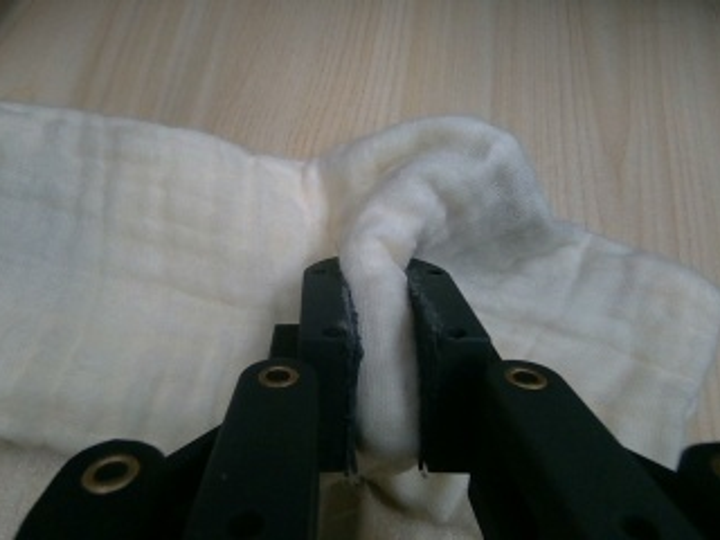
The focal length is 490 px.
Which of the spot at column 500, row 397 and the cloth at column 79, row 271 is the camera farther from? The cloth at column 79, row 271 is farther.
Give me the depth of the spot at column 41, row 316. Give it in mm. About 87 mm.
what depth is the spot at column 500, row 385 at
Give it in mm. The depth is 70 mm.
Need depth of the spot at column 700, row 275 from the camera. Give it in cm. That's 13.5 cm.
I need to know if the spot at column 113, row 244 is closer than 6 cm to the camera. nope
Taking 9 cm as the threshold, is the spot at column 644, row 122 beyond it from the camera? yep
